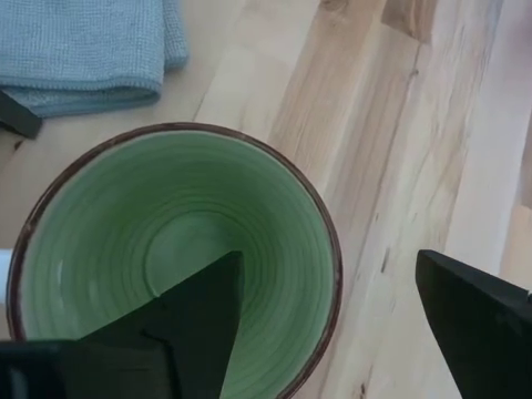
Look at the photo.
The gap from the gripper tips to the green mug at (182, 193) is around 5.8 centimetres.
